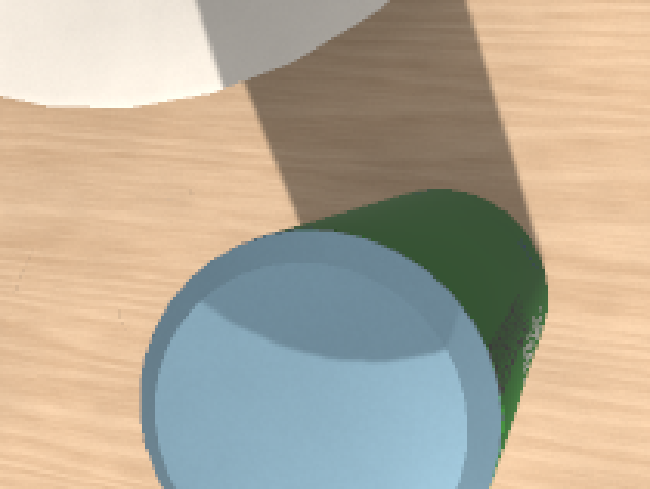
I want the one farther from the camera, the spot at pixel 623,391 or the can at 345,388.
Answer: The spot at pixel 623,391
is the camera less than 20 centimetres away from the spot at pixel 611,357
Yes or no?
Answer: No
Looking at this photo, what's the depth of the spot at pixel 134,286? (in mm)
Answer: 303 millimetres
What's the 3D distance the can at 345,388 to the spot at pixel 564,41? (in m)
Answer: 0.146 metres
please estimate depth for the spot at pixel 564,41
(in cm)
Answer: 27.2 centimetres
